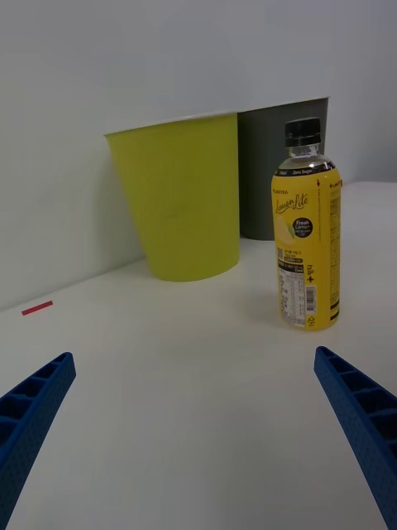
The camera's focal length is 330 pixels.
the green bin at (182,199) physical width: 0.171 m.
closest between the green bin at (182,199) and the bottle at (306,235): The bottle.
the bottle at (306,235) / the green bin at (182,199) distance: 0.202 m.
